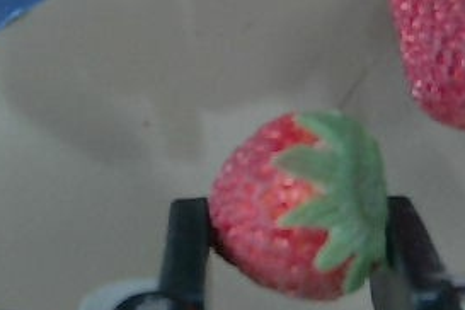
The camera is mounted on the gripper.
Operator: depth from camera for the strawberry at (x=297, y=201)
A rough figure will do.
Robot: 13 cm
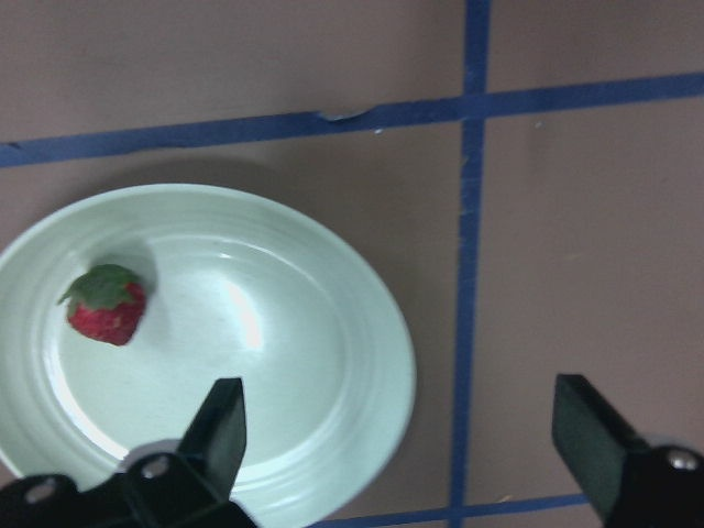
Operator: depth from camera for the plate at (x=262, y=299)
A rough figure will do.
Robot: 24 cm
